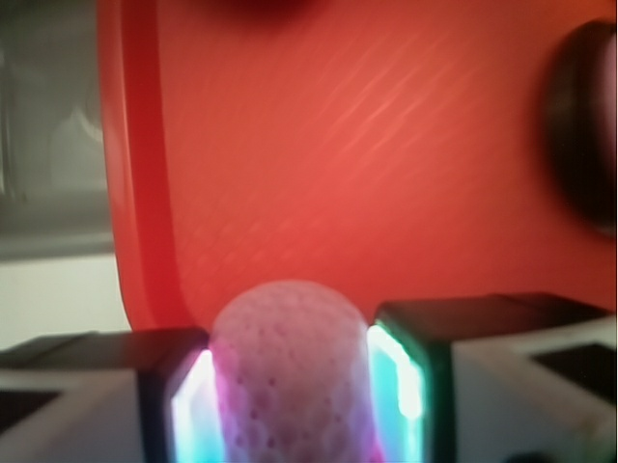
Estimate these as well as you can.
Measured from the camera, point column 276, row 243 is 0.12 metres away.
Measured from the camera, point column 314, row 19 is 0.11 metres away.
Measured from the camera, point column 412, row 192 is 0.12 metres away.
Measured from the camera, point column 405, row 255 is 0.12 metres away.
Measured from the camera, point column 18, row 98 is 0.14 metres away.
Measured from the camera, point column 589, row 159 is 0.10 metres away.
